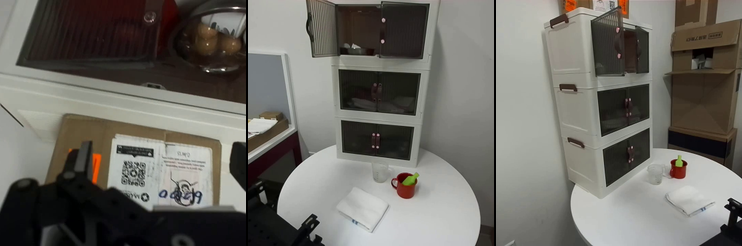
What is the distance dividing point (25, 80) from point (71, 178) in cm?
25.4

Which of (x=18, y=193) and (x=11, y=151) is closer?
(x=18, y=193)

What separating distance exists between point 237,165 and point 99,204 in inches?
4.06

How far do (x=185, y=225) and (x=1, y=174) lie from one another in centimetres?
65.3

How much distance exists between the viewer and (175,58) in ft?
1.99

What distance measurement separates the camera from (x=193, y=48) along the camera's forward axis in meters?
0.56

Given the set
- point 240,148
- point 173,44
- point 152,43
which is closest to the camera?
point 240,148

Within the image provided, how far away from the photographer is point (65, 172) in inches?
4.56

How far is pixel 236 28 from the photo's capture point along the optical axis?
0.44 metres

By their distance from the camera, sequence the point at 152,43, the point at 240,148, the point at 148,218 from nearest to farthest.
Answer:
the point at 148,218 → the point at 240,148 → the point at 152,43

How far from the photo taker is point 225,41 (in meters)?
0.51

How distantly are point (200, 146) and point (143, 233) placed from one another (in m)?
0.33

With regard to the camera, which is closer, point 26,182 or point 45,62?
point 26,182

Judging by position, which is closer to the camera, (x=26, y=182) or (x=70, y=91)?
(x=26, y=182)

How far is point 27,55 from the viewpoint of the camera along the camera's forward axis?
0.34 meters

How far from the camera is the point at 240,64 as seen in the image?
0.57 m

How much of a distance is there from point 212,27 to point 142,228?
0.47m

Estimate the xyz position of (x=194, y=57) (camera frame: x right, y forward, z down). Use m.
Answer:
(0.163, 0.582, -0.149)

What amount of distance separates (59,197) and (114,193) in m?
0.03

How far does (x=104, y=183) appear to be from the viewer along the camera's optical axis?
368 mm

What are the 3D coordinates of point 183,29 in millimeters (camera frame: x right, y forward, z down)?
(122, 513, -190)

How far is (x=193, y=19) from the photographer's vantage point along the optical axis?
1.527 ft

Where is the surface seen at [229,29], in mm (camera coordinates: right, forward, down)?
(189, 454, -167)
